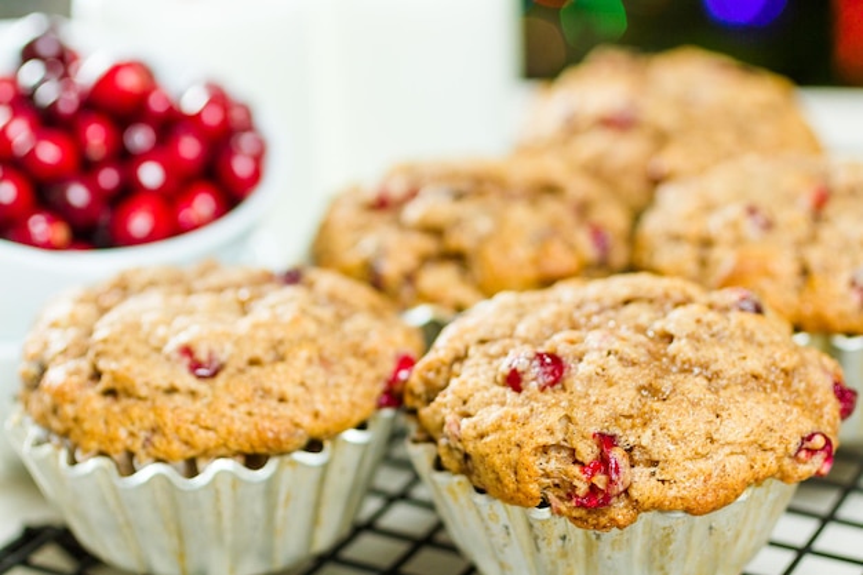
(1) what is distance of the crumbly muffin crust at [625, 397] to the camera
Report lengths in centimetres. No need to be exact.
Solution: about 32 cm
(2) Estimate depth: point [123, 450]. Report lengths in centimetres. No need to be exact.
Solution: about 33 cm
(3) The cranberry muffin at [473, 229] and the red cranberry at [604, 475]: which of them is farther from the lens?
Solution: the cranberry muffin
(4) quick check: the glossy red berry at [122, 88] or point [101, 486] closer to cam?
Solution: point [101, 486]
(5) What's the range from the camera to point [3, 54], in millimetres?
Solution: about 424 mm
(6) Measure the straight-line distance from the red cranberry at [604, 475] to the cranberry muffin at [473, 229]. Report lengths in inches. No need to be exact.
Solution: about 4 in
